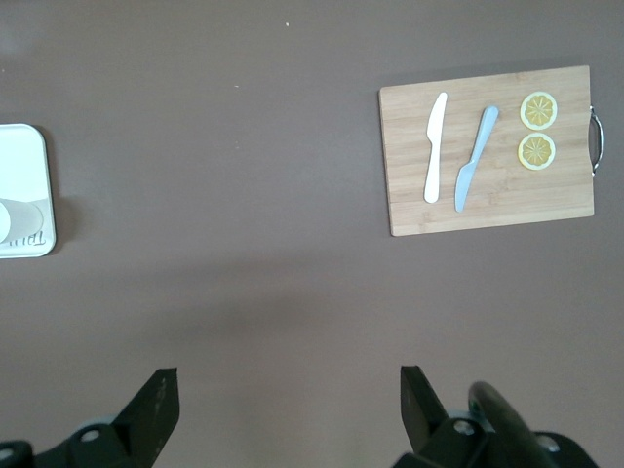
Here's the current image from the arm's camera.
<question>What is the depth value of the spot at pixel (52, 319)?</question>
<answer>25.6 in</answer>
<question>Quick sanity check: the spot at pixel (137, 81) more than 20 in out from the camera? Write 1 for yes and 0 for no.</question>
<answer>1</answer>
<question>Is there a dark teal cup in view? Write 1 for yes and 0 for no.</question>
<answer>0</answer>
<question>Can the camera see the cup right now? Write 1 for yes and 0 for no.</question>
<answer>1</answer>
